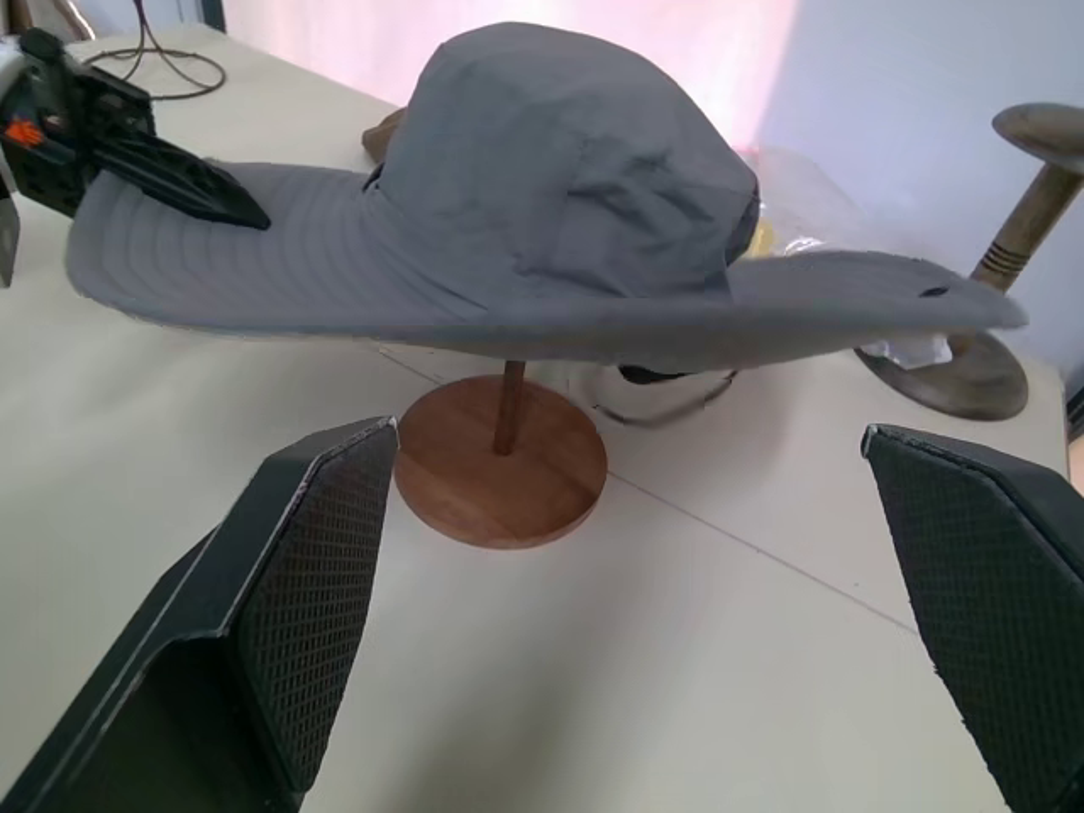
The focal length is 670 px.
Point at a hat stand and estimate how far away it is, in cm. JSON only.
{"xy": [500, 481], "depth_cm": 39.2}
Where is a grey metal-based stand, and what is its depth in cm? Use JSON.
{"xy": [998, 254], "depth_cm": 48.4}
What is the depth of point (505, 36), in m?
0.27
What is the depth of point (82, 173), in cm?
31.3
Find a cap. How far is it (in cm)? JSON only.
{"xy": [559, 188], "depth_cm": 24.2}
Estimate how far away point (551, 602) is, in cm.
34.9
